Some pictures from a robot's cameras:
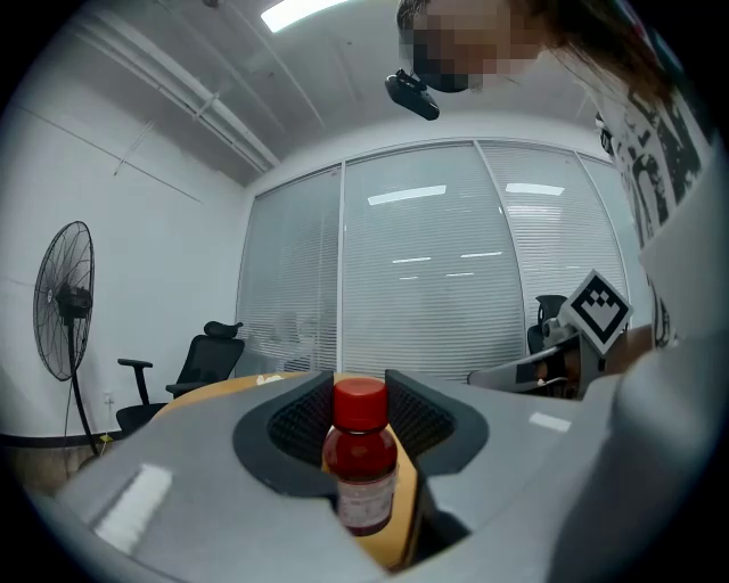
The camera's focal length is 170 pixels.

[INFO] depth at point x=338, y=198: 125.6 centimetres
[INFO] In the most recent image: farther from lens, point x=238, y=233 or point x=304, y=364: Point x=238, y=233
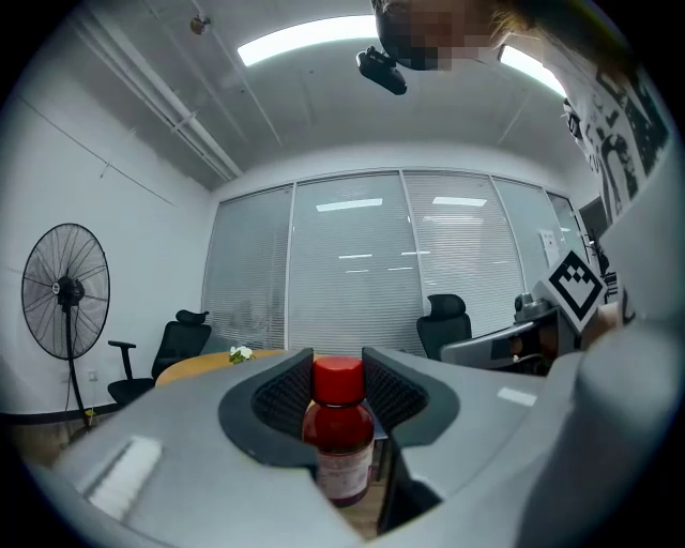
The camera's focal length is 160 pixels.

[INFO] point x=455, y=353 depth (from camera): 13.8 centimetres
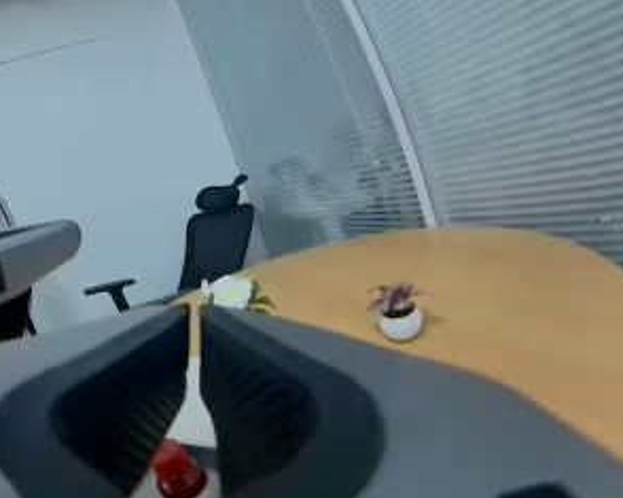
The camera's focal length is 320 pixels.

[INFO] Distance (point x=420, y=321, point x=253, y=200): 140.1 centimetres
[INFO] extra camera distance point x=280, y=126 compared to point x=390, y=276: 53.4 centimetres
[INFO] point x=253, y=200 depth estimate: 176.8 centimetres
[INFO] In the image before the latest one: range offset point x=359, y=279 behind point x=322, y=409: 119.6 centimetres
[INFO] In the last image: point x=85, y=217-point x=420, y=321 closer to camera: Point x=420, y=321
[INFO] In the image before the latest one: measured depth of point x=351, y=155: 158.0 centimetres
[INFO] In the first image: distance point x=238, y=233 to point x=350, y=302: 153.3 centimetres
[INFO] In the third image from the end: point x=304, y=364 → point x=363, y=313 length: 56.6 centimetres
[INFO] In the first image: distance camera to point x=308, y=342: 113.7 centimetres
